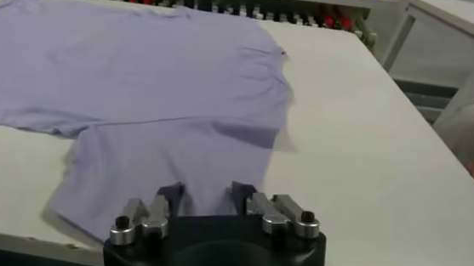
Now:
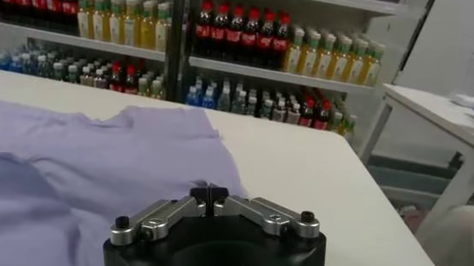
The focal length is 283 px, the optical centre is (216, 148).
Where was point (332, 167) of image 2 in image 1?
[341, 54]
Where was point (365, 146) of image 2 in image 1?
[383, 63]
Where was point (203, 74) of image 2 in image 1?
[219, 0]
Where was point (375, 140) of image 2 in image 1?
[393, 58]
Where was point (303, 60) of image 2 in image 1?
out of view
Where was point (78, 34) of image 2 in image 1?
out of view
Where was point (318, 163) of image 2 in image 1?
[328, 51]
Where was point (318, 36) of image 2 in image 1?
out of view
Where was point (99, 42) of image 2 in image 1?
out of view
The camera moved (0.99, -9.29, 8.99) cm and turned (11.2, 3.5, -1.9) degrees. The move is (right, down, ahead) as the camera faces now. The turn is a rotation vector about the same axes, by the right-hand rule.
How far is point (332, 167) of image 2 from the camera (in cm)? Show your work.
Same point in image 1: (341, 54)
Lens distortion: small
With the camera's turn undone = (341, 54) rotated by (-11.2, -3.5, 1.9) degrees = (318, 117)
Shift in y = 117 - 167 = -50 px
Pixels from centre = 117 - 148 = -31 px
Depth = (focal length * move down - pixels from centre * move ahead) / shift = (283 * (-9.29) - (-31) * 8.99) / (-50) = (-2629.07 - (-278.69)) / (-50) = -2350.38 / (-50) = 47.0 cm
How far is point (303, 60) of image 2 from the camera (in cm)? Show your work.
Same point in image 1: out of view, so can't triangulate
Estimated depth ≈ 129.1 cm
